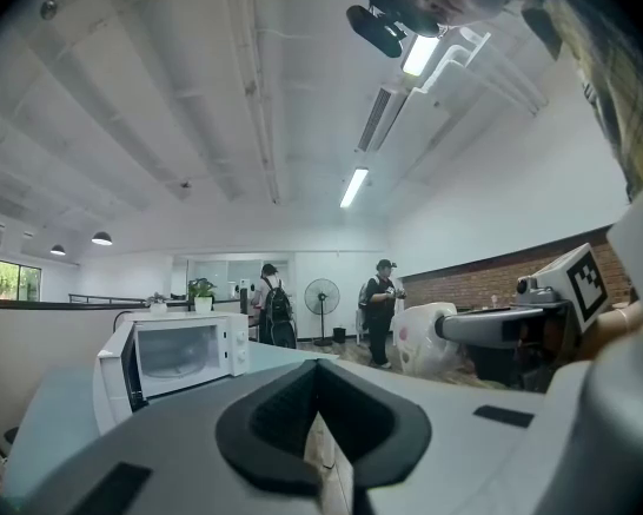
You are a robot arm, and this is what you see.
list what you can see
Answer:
There's a white microwave, a potted plant, a standing fan, a few people, a white plastic bag, ceiling lights and black gripper fingers.
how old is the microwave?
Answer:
Can't tell from a photo.
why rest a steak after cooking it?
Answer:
So it keeps its juices.
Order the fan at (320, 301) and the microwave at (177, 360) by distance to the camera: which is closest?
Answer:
microwave
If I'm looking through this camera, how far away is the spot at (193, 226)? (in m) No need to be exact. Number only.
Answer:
3.8
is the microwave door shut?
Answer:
No, the microwave door is open.
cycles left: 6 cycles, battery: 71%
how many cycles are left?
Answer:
There are 6 cycles left.
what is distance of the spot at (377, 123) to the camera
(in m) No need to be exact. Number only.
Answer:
1.6
